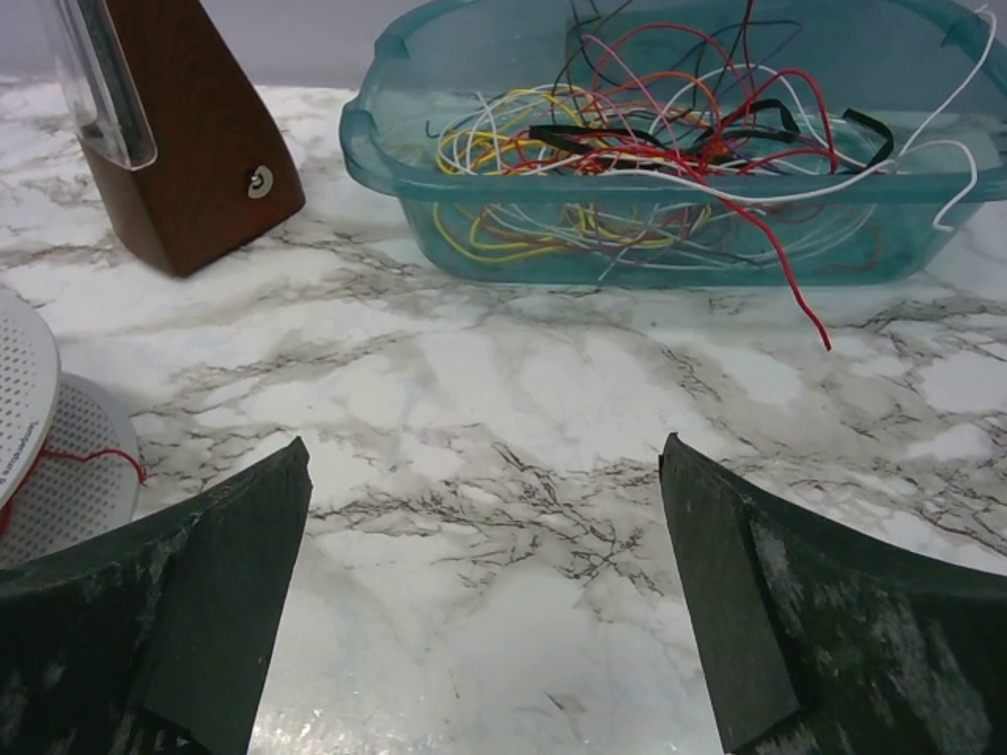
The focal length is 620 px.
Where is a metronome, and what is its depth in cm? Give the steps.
Pixel: (186, 156)
Endpoints: (83, 151), (247, 81)
Size in pixels = √((247 − 83)² + (151 − 81)²) = 178 px
True size ≈ 10.6 cm
Distance = focal length × true size ÷ size in pixels = 620 × 10.6 ÷ 178 = 36.9 cm
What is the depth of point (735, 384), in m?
0.307
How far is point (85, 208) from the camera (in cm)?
43.8
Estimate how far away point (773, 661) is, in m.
0.088
